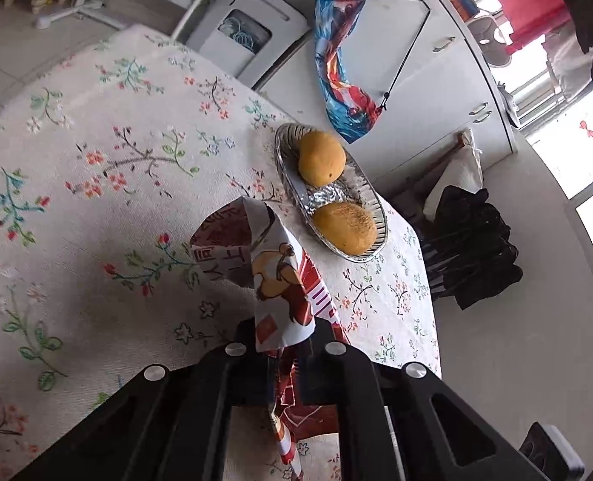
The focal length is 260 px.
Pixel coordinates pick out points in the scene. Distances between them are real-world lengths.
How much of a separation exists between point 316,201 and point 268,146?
0.194 feet

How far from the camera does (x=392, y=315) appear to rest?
9.35 inches

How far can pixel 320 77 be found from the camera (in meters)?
0.848

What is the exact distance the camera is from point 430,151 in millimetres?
1175

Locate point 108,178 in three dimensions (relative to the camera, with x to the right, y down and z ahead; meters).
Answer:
(-0.089, -0.029, 0.099)

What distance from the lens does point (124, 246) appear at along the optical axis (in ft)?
0.315

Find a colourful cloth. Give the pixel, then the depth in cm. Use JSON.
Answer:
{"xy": [338, 67], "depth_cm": 83.0}

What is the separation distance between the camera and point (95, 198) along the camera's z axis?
9.2 cm

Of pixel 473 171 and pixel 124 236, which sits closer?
pixel 124 236

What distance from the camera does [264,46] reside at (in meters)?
0.796

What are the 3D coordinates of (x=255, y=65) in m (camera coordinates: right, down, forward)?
(-0.151, -0.690, 0.863)

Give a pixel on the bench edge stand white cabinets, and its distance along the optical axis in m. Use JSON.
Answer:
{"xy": [417, 83], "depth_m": 0.887}

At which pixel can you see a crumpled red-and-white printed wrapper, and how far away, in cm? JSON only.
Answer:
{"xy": [269, 270], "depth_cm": 8.4}

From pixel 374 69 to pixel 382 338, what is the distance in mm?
1028

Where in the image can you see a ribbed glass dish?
(366, 193)

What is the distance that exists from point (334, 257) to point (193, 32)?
104.0 centimetres

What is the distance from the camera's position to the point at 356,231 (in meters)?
0.183

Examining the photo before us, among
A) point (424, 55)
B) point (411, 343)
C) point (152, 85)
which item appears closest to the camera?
point (152, 85)

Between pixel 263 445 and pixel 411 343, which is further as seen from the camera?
pixel 411 343

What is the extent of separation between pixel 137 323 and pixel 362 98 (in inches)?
43.44

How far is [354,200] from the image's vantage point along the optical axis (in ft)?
0.833
